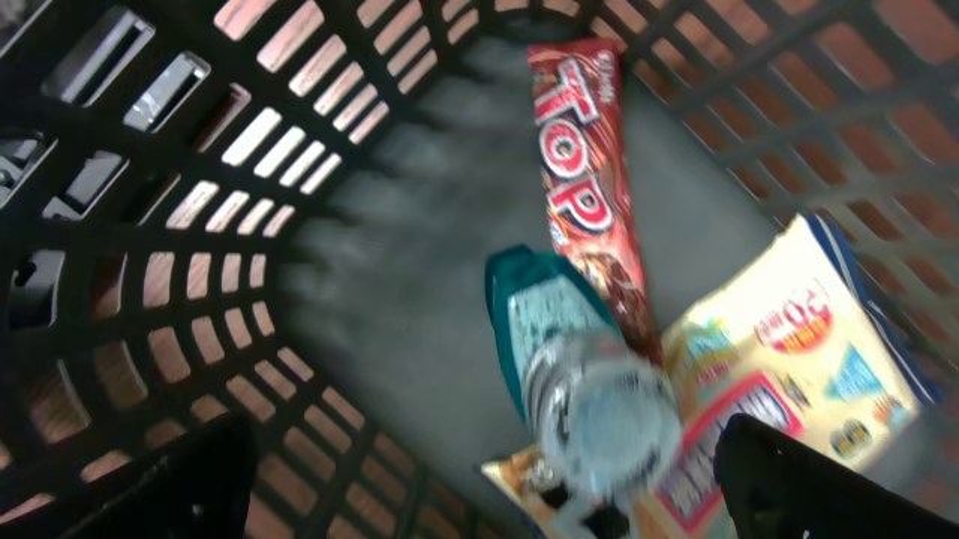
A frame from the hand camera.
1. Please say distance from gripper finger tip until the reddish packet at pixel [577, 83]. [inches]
8.0
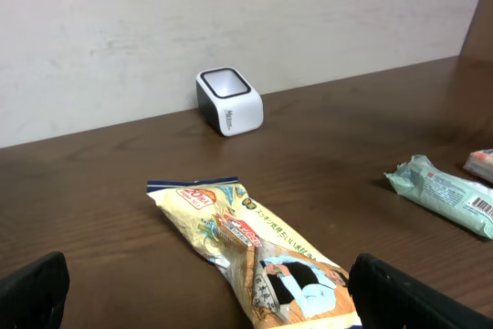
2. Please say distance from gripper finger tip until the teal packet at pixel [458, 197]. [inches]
13.1
